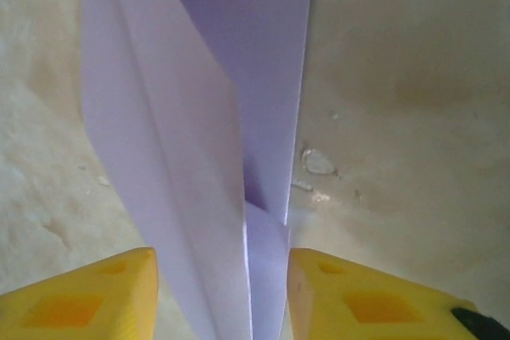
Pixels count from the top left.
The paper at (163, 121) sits 5.7 cm from the gripper's fingertips.
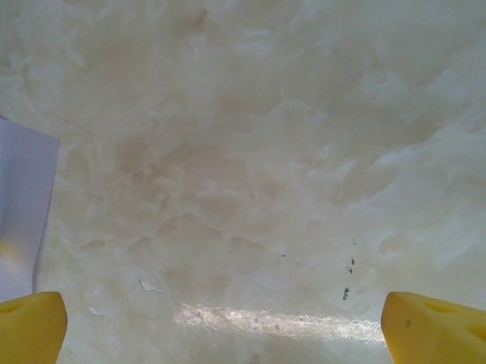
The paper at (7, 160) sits 22.2 cm from the gripper's fingertips.
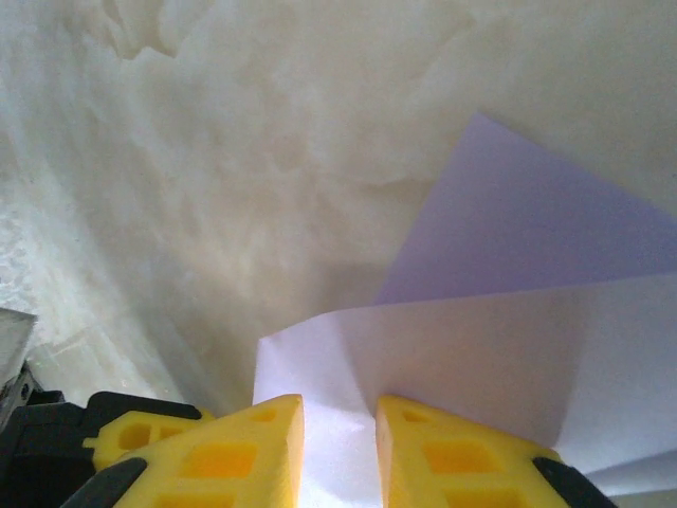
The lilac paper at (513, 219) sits 5.6 cm from the gripper's fingertips.
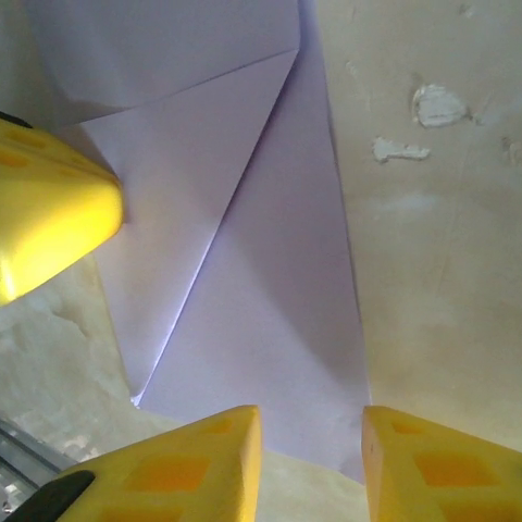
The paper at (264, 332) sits 2.7 cm from the gripper's fingertips.
